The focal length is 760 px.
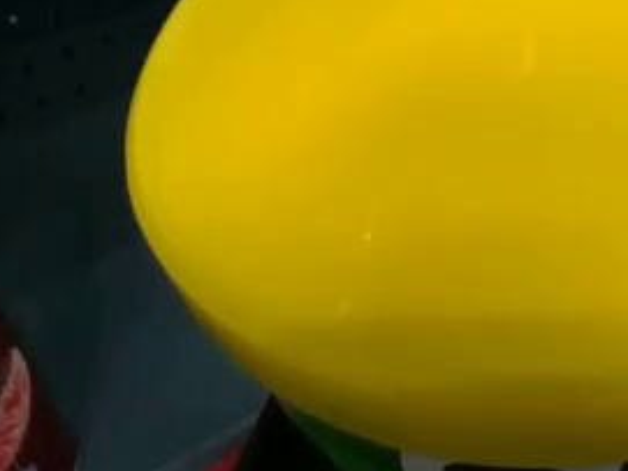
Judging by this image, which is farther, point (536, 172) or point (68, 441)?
point (68, 441)

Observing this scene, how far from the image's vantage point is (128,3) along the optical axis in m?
0.525

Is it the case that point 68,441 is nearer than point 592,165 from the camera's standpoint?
No

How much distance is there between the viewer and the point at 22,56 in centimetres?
50.6

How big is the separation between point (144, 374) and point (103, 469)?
0.159 ft

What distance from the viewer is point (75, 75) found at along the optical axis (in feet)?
1.720

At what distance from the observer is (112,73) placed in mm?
535

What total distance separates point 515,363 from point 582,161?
0.61 inches

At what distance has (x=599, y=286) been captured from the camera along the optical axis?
48 millimetres

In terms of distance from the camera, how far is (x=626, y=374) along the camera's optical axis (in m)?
0.045

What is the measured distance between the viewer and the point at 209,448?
298mm

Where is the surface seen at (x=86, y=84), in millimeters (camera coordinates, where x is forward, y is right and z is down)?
(530, -143, -95)

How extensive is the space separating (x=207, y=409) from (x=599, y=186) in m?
0.283

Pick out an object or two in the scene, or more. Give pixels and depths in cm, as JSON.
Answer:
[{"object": "yellow-lidded chip can", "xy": [541, 156], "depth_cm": 5.2}]

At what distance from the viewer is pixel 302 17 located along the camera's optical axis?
6.3cm

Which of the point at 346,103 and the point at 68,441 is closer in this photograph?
the point at 346,103

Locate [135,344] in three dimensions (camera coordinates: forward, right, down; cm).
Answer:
(35.1, -7.8, 4.9)

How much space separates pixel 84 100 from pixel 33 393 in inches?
11.73
